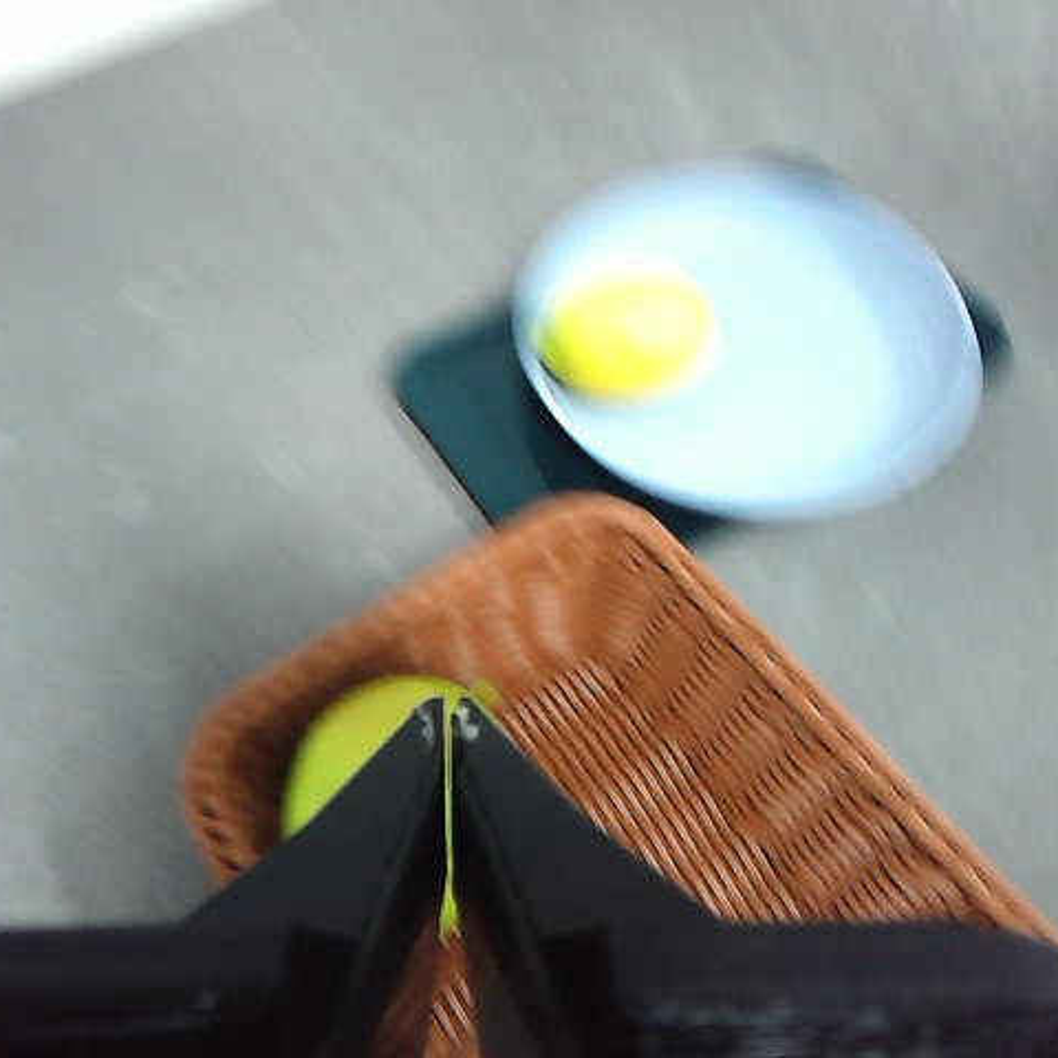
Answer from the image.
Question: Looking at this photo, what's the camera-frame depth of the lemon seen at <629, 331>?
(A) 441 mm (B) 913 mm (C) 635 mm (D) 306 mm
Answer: A

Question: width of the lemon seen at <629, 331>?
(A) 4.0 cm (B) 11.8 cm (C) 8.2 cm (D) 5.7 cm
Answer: D

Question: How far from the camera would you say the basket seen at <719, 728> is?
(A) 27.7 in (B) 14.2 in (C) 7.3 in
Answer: B

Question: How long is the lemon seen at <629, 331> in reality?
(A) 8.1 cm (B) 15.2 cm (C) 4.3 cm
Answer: A

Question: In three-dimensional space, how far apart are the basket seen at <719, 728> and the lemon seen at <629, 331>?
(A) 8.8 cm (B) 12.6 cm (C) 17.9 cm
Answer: C

